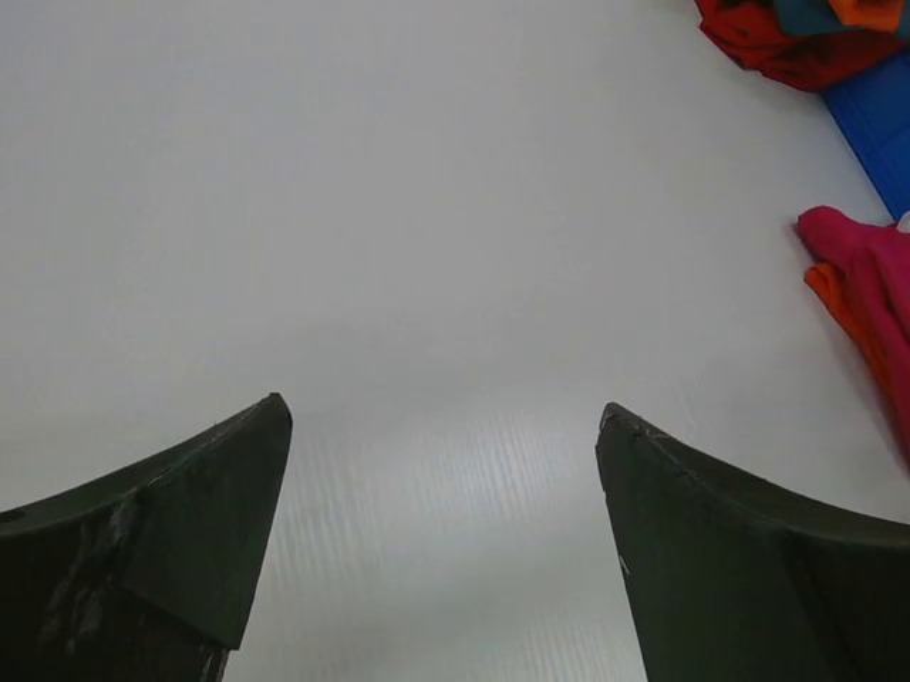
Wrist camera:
- left/right shift for the orange cloth at 822,277: right by 290 mm
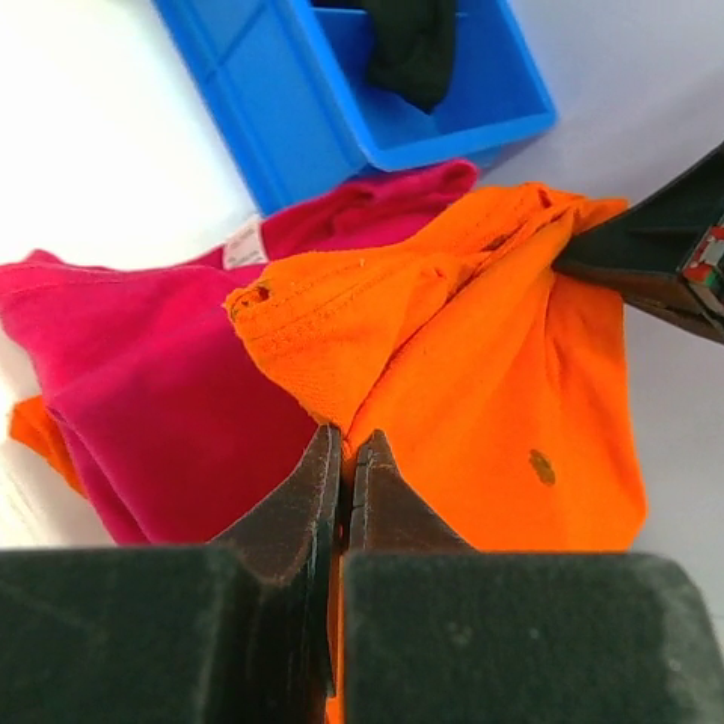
- left/right shift for the orange cloth at 33,426: left by 116 mm
